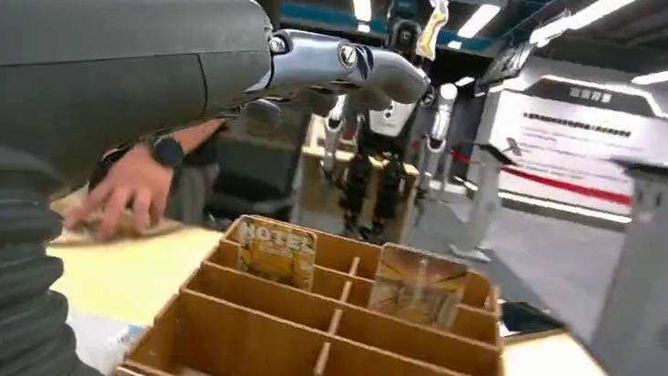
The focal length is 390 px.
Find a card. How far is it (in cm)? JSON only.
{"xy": [277, 250], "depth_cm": 27.7}
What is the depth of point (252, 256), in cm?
28.3
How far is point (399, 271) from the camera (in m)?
0.260
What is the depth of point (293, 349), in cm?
24.6
